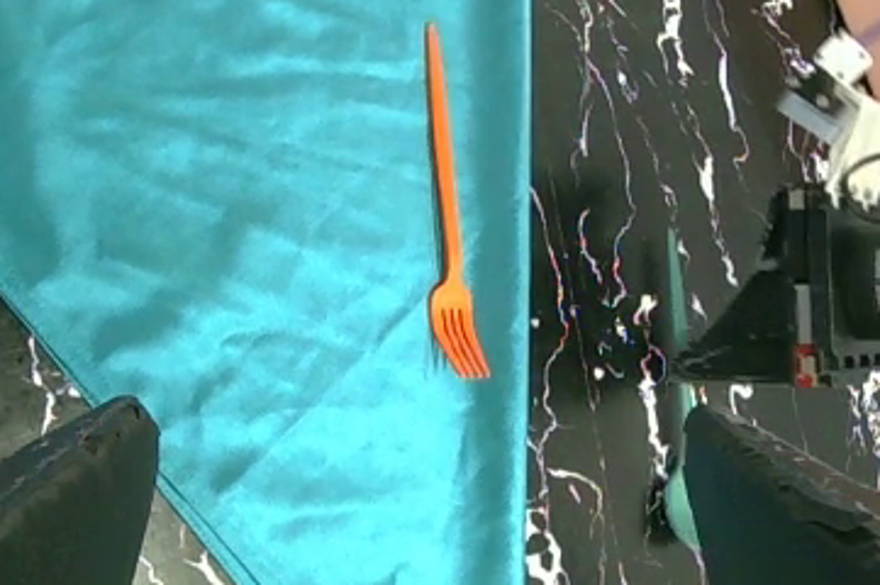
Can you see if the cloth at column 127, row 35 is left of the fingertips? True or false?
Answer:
True
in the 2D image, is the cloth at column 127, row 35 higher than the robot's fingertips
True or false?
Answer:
True
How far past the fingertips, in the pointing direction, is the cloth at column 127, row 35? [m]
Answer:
0.249
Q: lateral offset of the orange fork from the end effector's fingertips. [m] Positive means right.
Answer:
0.008
